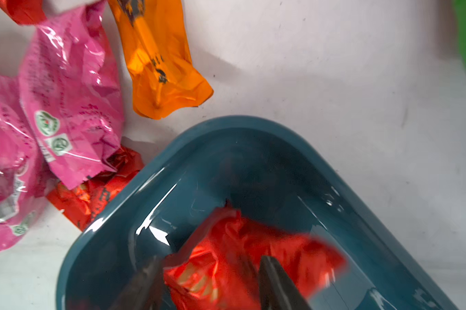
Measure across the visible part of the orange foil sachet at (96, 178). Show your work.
Real size ≈ 6.4 cm
Edge pixels: (63, 214), (127, 147)
Apparent size = √((127 − 63)² + (214 − 147)²) = 93 px
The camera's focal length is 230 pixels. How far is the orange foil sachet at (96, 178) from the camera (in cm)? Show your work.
Distance from the camera = focal length × real size ÷ apparent size = 230 × 6.4 ÷ 93 = 15.8 cm
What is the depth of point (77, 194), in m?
0.160
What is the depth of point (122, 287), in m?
0.167
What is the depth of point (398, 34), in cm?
15.6
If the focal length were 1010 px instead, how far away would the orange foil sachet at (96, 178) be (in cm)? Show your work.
Distance from the camera = focal length × real size ÷ apparent size = 1010 × 6.4 ÷ 93 = 69.5 cm
